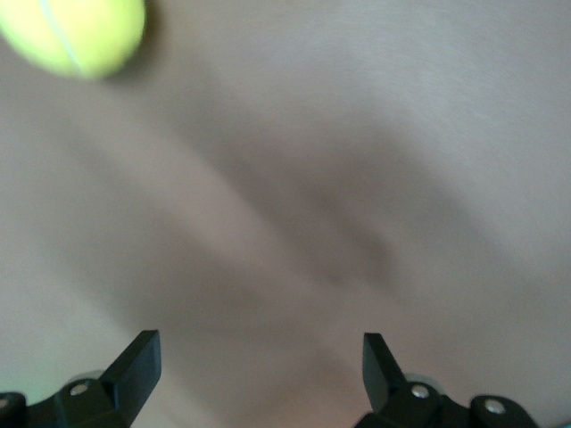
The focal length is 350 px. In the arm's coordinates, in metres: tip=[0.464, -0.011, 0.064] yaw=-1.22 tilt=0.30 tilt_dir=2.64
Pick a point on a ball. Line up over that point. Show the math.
Ball: at (74, 37)
Spot straight below the gripper: (294, 274)
Offset right in the picture ≈ -0.098 m
Offset up in the picture ≈ 0.139 m
Picture right, in the arm's axes = (cos(yaw), sin(yaw)) = (cos(-1.22), sin(-1.22)) = (0.344, -0.939)
Picture up, in the arm's axes = (-sin(yaw), cos(yaw)) = (0.939, 0.344)
Move = offset right × picture right + offset up × picture up = -0.098 × (0.344, -0.939) + 0.139 × (0.939, 0.344) = (0.097, 0.140) m
New position = tip + move = (0.464, -0.011) + (0.097, 0.140) = (0.561, 0.129) m
Distance to move = √(0.097² + 0.140²) = 0.170 m
Lined up before moving (within 0.02 m)? 0.170 ≥ 0.02, so no
